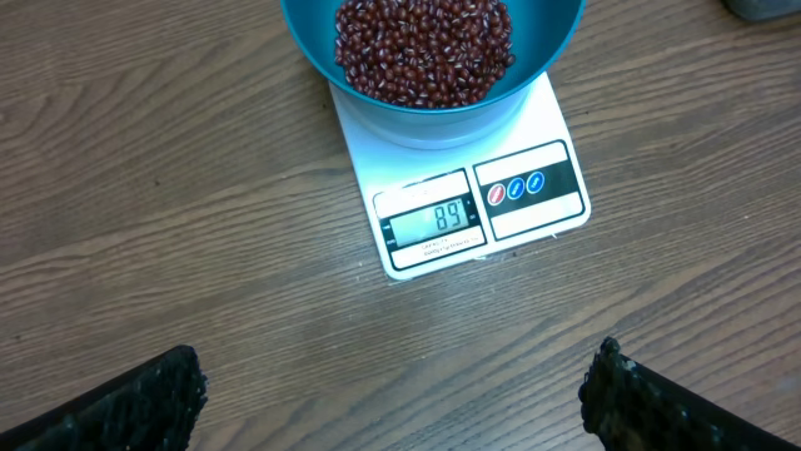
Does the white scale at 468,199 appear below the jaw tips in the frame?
No.

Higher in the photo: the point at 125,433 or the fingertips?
The fingertips.

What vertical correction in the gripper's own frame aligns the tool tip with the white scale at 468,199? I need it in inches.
Down by 1.4 in.

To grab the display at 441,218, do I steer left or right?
Right.

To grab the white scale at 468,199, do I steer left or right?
Right.

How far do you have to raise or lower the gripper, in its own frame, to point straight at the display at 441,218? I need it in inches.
Down by 1.9 in.

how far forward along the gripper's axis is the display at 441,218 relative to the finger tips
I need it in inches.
7.3 in.

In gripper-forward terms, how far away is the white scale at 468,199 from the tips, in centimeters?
19.2 cm.

